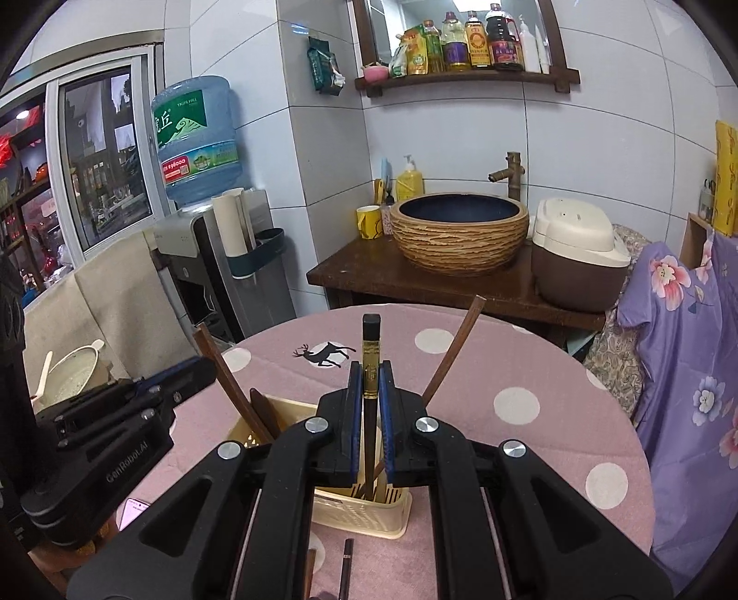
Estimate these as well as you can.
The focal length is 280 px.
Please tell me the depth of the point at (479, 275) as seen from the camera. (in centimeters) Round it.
Around 65 centimeters
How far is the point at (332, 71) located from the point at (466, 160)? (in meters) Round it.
Around 0.53 meters
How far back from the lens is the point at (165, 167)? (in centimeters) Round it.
Around 60 centimeters
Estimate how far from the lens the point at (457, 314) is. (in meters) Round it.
Around 0.55 meters
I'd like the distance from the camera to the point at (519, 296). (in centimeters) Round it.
Around 56 centimeters
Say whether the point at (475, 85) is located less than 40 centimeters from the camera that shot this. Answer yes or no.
No
